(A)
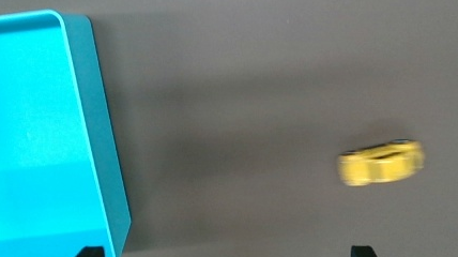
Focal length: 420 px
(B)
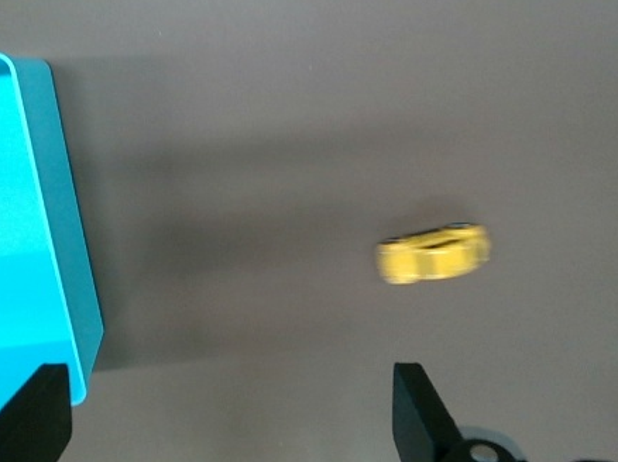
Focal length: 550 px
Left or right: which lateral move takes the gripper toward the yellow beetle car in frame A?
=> right
